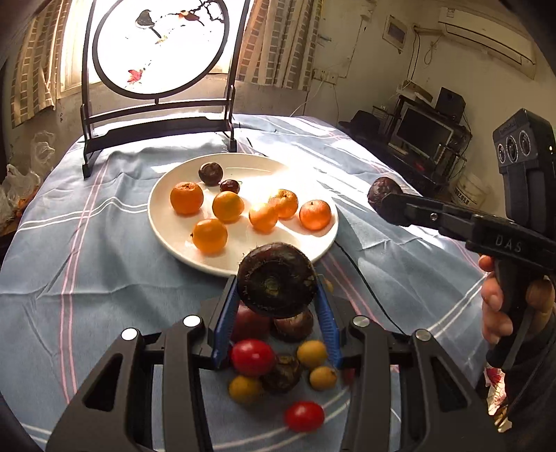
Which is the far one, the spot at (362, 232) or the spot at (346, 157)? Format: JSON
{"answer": "spot at (346, 157)"}
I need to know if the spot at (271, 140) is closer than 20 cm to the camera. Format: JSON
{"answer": false}
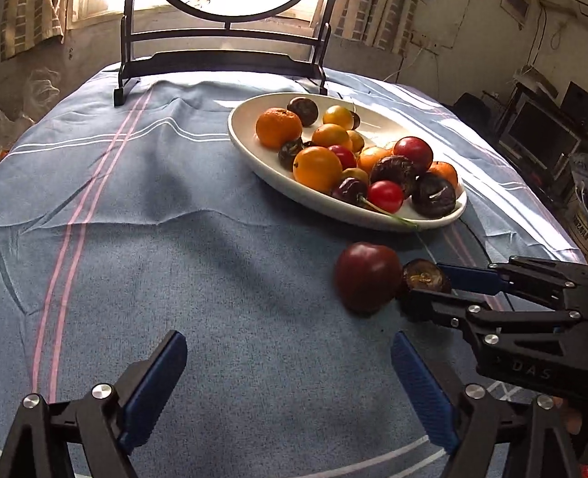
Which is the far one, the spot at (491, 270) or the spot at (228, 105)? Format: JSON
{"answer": "spot at (228, 105)"}
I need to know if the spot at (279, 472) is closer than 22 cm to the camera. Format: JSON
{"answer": true}
